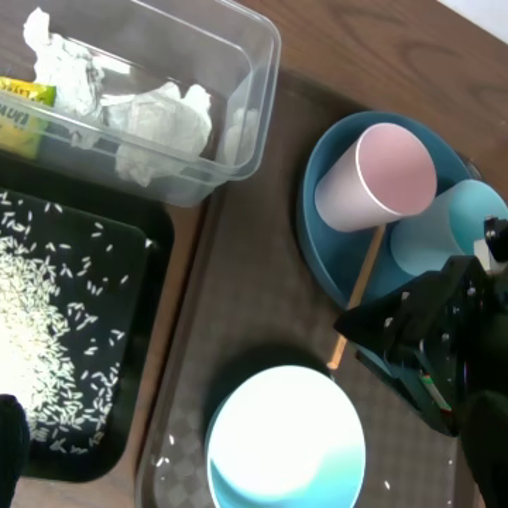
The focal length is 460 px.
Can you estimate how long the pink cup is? 9.7 centimeters
